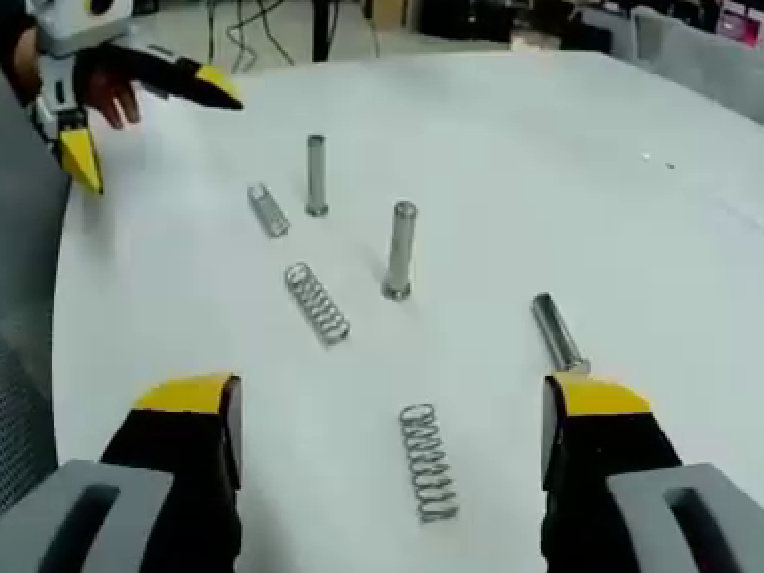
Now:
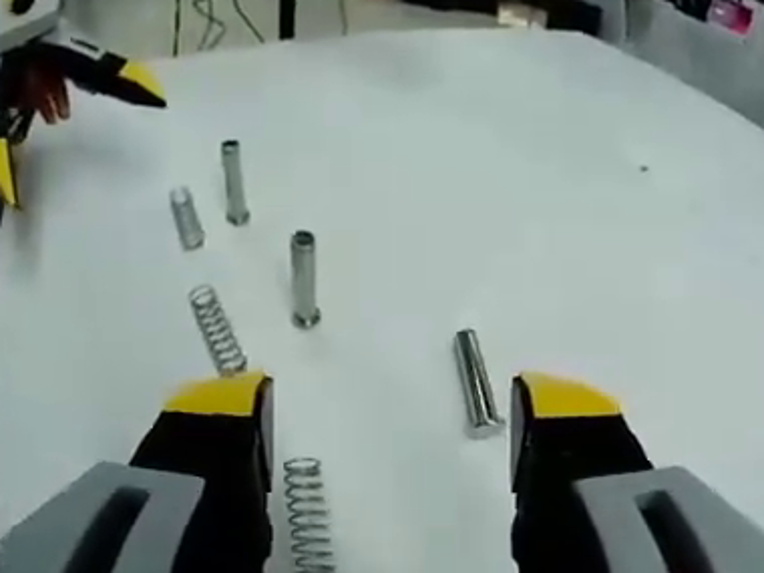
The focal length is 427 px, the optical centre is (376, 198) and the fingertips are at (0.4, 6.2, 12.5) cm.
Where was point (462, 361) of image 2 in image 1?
[543, 321]
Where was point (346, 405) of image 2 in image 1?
[445, 361]
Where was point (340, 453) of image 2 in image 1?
[446, 403]
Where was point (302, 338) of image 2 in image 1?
[395, 307]
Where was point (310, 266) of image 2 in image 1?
[409, 237]
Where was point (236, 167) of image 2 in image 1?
[319, 162]
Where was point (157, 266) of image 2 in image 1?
[241, 253]
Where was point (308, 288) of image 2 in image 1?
[405, 259]
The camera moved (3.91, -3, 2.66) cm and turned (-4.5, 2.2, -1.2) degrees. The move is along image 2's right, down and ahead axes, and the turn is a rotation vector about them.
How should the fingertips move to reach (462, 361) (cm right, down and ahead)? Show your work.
Same point in image 1: (543, 321)
Lens distortion: large, but it mostly cancels out here
Corrected for the turn = (543, 321) rotated by (4.5, -2.2, 1.2) degrees = (519, 287)
Parallax in y = 287 - 361 = -74 px
Pixels from centre = 287 - 198 = 89 px
Depth = (focal length * move down - pixels from centre * move ahead) / parallax = (427 * (-3) - 89 * 2.66) / (-74) = (-1281 - 236.74) / (-74) = -1517.74 / (-74) = 20.5 cm
Right of the camera ~ 4.4 cm
Down from the camera ~ 8.4 cm
Offset = (right, down, depth) - fingertips = (4.4, 8.4, 20.5) - (0.4, 6.2, 12.5) = (4.0, 2.2, 8.0) cm
Between the fingers? no
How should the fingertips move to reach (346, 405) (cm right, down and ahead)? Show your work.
Same point in image 1: (445, 361)
Lens distortion: too large to triangulate
Depth ~ 18.3 cm
Right of the camera ~ -1.4 cm
Down from the camera ~ 9.7 cm
Offset = (right, down, depth) - fingertips = (-1.4, 9.7, 18.3) - (0.4, 6.2, 12.5) = (-1.8, 3.5, 5.8) cm
Between the fingers? no
